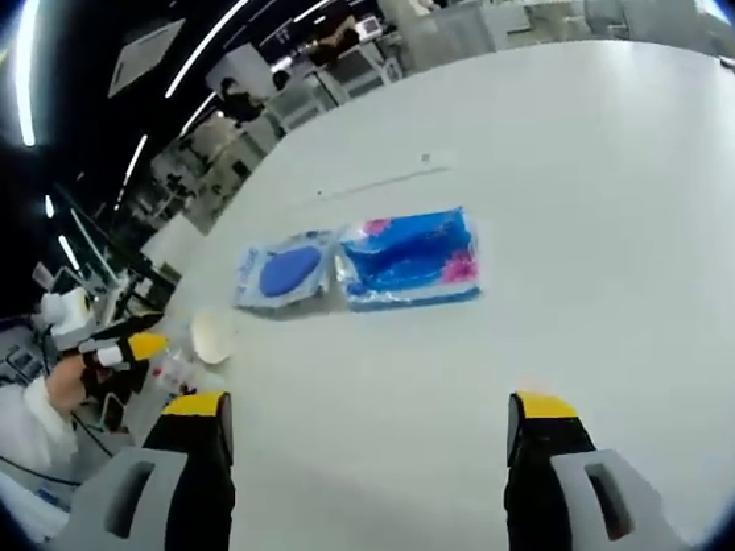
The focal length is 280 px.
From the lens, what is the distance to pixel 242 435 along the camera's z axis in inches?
9.65

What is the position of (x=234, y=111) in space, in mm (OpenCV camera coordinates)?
(-1704, -2105, 2829)

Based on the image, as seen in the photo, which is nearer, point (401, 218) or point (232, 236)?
point (401, 218)

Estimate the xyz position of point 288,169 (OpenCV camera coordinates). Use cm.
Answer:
(-20.9, -28.1, 68.1)

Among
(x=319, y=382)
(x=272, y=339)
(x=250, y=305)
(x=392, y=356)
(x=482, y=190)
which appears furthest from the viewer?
(x=250, y=305)

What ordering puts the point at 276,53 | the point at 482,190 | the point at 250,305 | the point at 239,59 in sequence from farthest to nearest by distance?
1. the point at 239,59
2. the point at 276,53
3. the point at 250,305
4. the point at 482,190

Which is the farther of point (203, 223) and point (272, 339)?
point (203, 223)

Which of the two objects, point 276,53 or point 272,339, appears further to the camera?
point 276,53

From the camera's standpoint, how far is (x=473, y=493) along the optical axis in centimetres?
12.6

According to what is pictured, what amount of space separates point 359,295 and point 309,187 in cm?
32.9

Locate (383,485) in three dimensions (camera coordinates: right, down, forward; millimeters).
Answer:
(12, 150, 157)

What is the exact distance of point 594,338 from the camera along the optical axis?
0.461 ft

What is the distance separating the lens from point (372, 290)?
264 mm

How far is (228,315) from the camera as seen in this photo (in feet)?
1.31

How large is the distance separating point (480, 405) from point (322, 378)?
5.59 inches

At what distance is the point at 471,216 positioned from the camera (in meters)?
0.26

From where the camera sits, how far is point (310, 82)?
2.48 metres

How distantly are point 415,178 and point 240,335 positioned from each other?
12.54 inches

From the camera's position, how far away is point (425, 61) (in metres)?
1.08

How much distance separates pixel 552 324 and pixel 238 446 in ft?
1.05

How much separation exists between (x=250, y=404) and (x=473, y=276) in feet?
0.87

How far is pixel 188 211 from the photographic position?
3.94m

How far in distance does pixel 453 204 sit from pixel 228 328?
1.150 ft
